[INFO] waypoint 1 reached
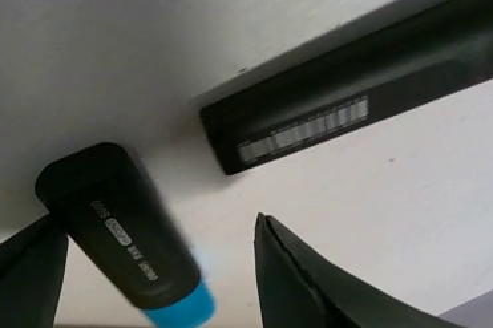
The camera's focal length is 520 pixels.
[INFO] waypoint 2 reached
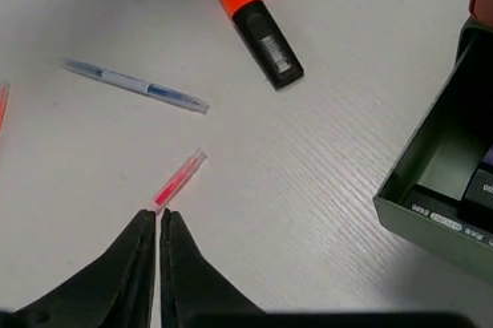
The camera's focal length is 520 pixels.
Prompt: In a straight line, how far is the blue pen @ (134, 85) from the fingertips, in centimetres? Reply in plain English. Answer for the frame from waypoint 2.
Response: roughly 30 cm

